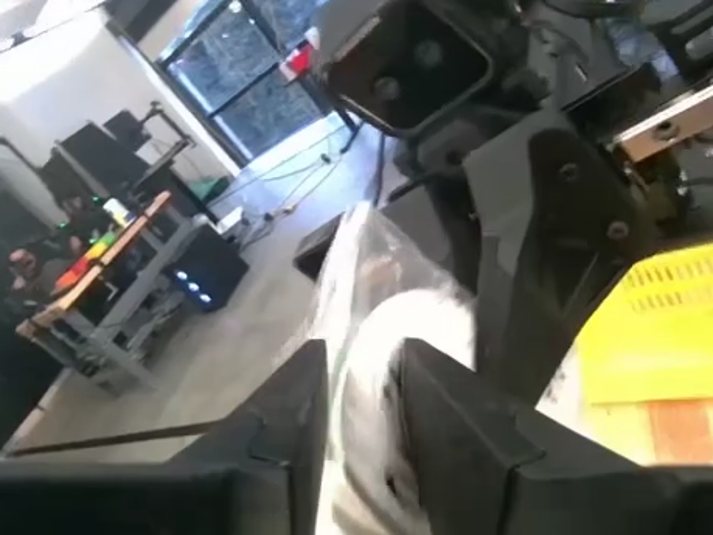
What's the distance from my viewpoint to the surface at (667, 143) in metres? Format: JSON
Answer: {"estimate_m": 0.14}
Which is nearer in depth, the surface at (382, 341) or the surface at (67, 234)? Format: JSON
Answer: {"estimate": "surface at (382, 341)"}
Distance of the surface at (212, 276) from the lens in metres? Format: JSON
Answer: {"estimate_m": 3.68}
